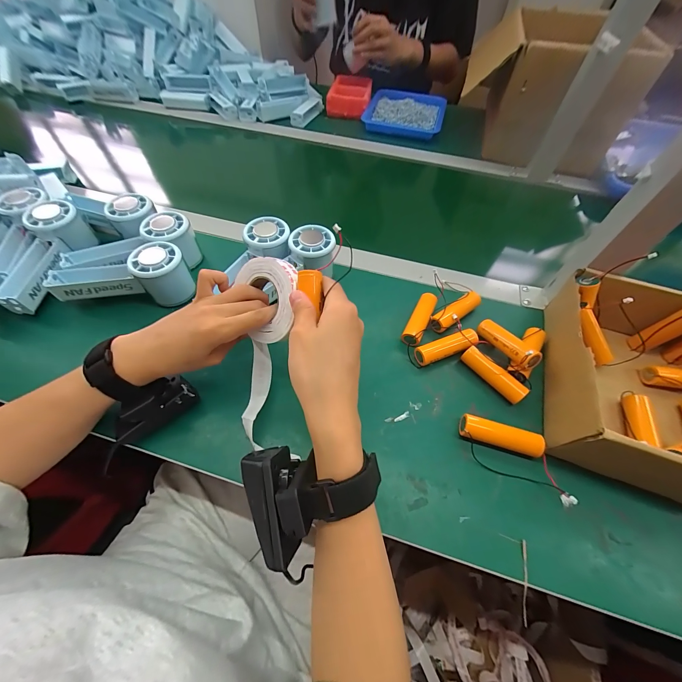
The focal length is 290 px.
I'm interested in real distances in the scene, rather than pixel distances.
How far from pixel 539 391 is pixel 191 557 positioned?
42.6cm

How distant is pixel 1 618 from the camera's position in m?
0.16

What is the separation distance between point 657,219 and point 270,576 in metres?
0.58

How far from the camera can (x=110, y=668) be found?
163 millimetres

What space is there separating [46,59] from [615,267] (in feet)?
4.05

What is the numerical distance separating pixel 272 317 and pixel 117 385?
0.465 feet

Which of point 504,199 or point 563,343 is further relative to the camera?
point 504,199

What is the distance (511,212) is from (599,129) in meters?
0.23

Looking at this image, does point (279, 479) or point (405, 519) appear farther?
point (405, 519)

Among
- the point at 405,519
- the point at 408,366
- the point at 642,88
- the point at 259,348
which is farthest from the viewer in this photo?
the point at 642,88

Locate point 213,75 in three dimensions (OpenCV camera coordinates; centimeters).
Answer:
(-29.1, -60.8, 66.2)

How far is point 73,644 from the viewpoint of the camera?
0.16 meters

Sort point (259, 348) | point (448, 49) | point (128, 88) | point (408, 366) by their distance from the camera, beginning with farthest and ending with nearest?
point (448, 49), point (128, 88), point (408, 366), point (259, 348)

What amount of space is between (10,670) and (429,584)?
646 millimetres

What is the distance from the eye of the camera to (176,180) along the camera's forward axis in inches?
40.75

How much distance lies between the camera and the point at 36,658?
15.1 cm

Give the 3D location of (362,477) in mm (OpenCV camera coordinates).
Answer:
(14, 88, 186)

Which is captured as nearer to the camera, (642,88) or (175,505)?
(175,505)

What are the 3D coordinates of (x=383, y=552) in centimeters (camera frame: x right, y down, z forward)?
(2.8, 13.8, 18.9)

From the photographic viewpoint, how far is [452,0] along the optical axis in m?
0.72

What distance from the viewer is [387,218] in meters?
1.09

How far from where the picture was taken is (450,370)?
1.087 ft

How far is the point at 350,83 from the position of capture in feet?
2.23
